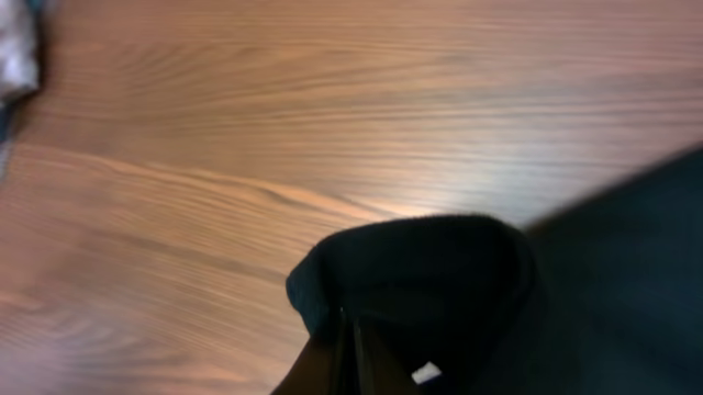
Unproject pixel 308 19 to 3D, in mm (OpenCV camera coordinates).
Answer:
(-35, -155, 311)

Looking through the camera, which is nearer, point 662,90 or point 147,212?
point 662,90

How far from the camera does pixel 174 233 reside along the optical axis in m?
0.330

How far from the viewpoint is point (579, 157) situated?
0.241m

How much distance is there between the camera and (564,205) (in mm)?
241

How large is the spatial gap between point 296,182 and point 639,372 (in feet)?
0.872

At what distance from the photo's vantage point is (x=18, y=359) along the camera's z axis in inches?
14.56

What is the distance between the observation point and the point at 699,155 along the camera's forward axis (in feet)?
0.729

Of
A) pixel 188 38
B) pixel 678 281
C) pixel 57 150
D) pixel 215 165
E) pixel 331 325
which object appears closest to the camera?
pixel 331 325

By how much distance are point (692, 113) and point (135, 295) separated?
0.460 meters

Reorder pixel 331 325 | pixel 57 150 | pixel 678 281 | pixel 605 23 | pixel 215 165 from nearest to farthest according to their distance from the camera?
pixel 331 325 < pixel 678 281 < pixel 605 23 < pixel 215 165 < pixel 57 150

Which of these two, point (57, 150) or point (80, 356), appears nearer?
point (80, 356)

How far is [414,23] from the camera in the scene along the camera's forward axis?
0.929 feet

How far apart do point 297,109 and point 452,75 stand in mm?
129

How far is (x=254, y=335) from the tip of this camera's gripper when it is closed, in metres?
0.231

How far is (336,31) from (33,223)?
38.2 centimetres

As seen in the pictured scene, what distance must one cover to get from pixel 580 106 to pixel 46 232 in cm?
51.0

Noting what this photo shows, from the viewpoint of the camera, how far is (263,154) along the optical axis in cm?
31.1

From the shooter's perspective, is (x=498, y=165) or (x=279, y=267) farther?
(x=279, y=267)

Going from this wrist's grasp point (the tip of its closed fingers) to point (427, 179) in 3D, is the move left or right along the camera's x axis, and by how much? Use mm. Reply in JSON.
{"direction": "right", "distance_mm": 60}

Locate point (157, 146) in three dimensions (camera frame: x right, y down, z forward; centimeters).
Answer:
(-18.5, -4.8, 34.5)

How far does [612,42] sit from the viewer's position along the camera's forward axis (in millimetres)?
242

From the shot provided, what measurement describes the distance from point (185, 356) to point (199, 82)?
0.251 meters

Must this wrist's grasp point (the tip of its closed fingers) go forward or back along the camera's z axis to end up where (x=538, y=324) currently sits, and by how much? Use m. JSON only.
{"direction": "forward", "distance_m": 0.142}

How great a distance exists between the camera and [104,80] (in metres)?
0.373

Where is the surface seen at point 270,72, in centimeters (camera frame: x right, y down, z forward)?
(-6.9, -11.0, 31.6)

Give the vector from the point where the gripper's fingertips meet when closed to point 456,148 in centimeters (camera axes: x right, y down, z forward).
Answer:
(8.1, -7.0, 17.0)
